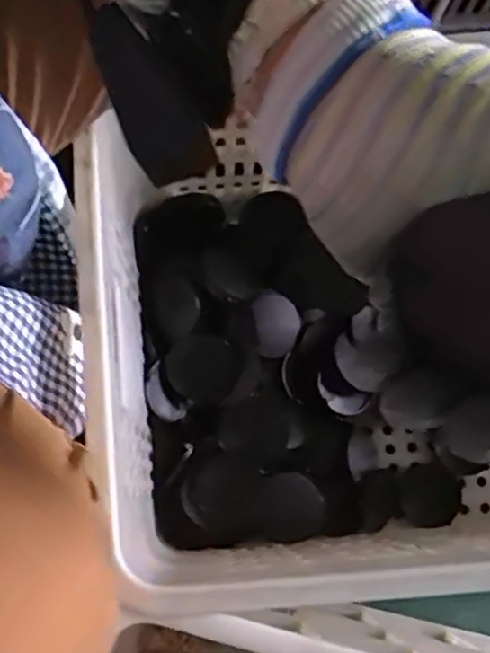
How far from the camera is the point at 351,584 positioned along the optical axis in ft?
1.243

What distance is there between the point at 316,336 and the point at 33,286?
30.5 centimetres

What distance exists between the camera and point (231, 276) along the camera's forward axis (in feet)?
1.988

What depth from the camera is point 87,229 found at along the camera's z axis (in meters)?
0.422

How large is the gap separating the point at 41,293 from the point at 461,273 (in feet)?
0.989

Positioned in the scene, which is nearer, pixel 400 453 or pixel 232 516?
pixel 232 516

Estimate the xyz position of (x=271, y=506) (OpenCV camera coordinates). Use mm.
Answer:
(23, 155, 561)

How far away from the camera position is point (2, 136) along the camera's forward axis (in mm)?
354

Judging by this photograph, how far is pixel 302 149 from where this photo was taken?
9.10 inches

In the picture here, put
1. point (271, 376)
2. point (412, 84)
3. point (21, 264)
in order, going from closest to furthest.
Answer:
point (412, 84) < point (21, 264) < point (271, 376)

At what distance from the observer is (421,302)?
227 millimetres

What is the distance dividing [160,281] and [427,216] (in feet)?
1.393

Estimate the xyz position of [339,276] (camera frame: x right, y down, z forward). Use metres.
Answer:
(0.088, -0.047, 0.634)

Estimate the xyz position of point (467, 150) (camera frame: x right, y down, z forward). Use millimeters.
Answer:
(61, -49, 192)

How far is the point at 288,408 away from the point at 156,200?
226 mm

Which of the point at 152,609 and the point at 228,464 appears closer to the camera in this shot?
the point at 152,609

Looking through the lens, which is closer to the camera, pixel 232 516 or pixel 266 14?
pixel 266 14

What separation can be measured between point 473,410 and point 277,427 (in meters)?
0.388

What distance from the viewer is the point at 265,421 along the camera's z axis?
0.591 m

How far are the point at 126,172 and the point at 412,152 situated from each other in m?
0.445

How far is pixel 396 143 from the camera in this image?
202 millimetres

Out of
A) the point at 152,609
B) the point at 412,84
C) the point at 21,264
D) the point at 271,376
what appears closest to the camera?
the point at 412,84

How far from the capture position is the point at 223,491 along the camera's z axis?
0.562 meters
